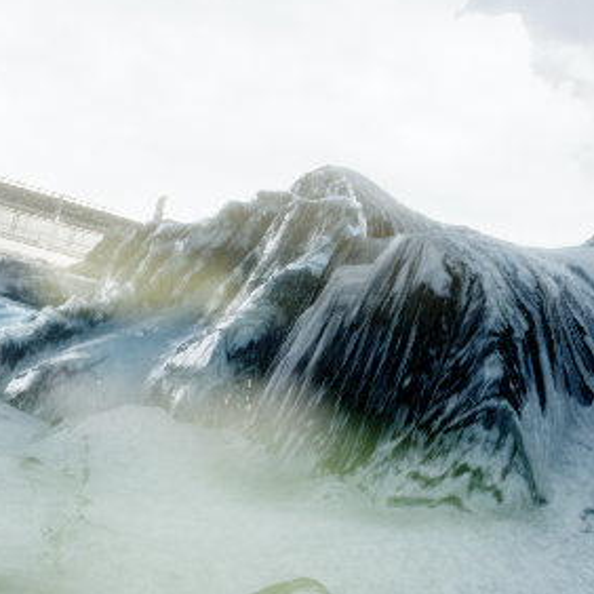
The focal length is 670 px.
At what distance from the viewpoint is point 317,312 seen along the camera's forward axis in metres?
7.32

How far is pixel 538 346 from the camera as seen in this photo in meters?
6.36

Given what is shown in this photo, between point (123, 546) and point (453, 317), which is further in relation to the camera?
point (453, 317)

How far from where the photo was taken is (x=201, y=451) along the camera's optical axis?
704 cm

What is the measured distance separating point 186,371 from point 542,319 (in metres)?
3.78

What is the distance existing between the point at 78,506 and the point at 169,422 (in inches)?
87.3

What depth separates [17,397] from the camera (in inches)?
335

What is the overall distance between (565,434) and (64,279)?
22557 mm

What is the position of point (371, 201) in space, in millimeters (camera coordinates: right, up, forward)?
(1088, 1497, 11406)

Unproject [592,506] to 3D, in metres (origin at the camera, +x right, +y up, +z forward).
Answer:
(2.05, -1.53, 5.29)

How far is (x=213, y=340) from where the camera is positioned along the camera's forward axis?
26.2ft

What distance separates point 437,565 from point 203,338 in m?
4.35

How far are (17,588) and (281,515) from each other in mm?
2314

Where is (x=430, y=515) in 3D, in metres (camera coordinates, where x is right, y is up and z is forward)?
(0.94, -1.63, 5.20)

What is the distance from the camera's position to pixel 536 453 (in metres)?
5.67

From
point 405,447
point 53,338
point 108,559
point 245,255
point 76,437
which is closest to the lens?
point 108,559

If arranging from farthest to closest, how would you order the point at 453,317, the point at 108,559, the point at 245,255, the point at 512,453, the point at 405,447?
the point at 245,255 > the point at 453,317 > the point at 405,447 > the point at 512,453 > the point at 108,559

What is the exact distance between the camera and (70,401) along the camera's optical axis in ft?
27.4

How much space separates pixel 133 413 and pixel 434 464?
3654mm

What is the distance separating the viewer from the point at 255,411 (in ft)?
24.3

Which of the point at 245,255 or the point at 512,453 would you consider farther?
the point at 245,255

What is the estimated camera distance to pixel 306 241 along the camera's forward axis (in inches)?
365

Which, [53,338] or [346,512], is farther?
[53,338]
